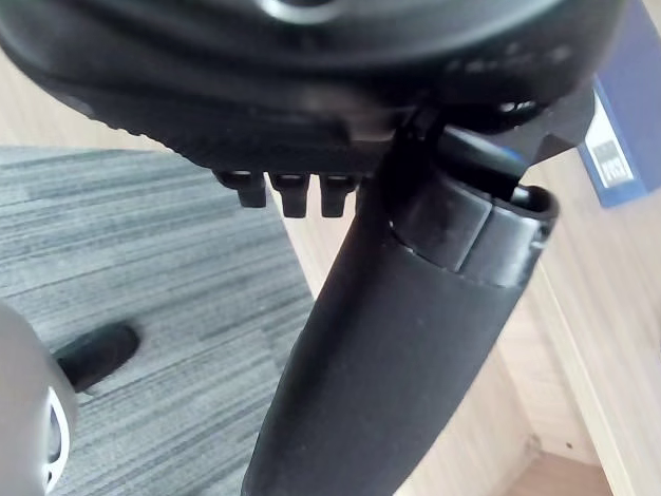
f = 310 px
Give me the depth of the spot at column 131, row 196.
56.6 cm
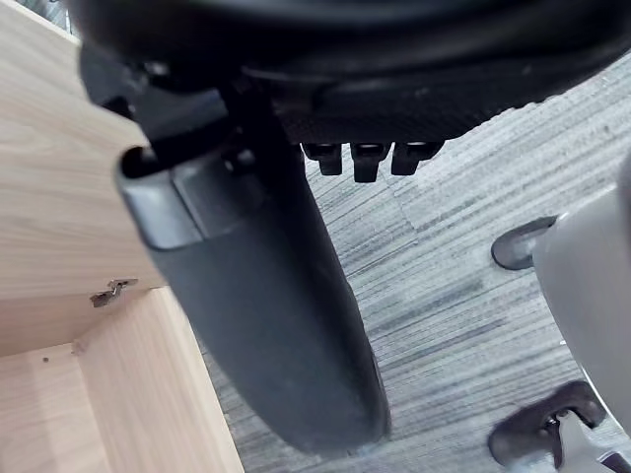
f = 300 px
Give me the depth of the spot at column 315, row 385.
6.4 cm
